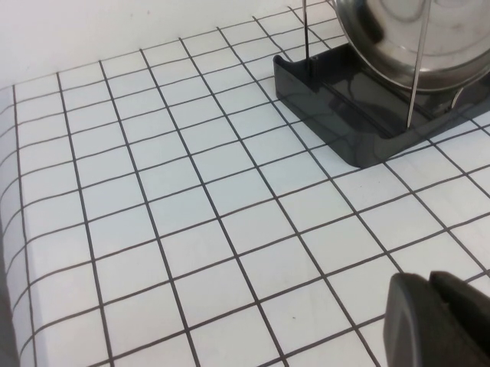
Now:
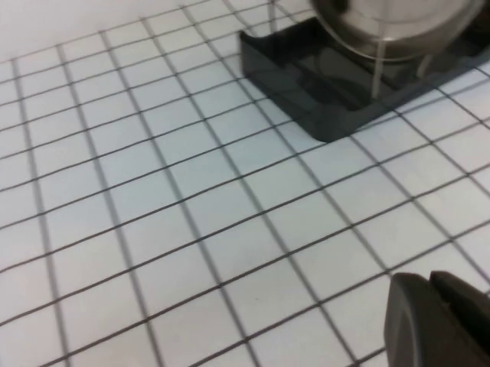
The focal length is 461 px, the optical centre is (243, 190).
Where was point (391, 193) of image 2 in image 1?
[426, 222]
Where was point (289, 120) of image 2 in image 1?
[323, 144]
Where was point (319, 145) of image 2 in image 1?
[353, 171]
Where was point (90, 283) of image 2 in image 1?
[132, 293]
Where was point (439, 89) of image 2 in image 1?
[473, 120]
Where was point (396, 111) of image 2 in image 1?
[430, 140]
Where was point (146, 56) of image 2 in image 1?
[185, 75]
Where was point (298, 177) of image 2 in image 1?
[333, 200]
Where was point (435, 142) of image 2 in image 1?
[469, 174]
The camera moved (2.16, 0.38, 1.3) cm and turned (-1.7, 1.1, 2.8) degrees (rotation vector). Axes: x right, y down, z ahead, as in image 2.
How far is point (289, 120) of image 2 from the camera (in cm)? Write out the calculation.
Match in image 1: (323, 144)
Lens distortion: small
Corrected for the turn = (323, 144) rotated by (1.7, -1.1, -2.8) degrees = (312, 127)
Shift in x = 312 − 289 = 23 px
Pixels from centre = 312 − 243 = 69 px
Depth = (focal length × move right − pixels from centre × move ahead) ÷ shift = (461 × 2.16 − 69 × 1.3) ÷ 23 = (995.76 − 89.7) ÷ 23 = 906.06 ÷ 23 = 39.4 cm
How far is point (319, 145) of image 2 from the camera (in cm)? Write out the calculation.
Match in image 1: (353, 171)
Lens distortion: small
Corrected for the turn = (353, 171) rotated by (1.7, -1.1, -2.8) degrees = (342, 152)
Shift in x = 342 − 319 = 23 px
Pixels from centre = 342 − 243 = 99 px
Depth = (focal length × move right − pixels from centre × move ahead) ÷ shift = (461 × 2.16 − 99 × 1.3) ÷ 23 = (995.76 − 128.7) ÷ 23 = 867.06 ÷ 23 = 37.7 cm
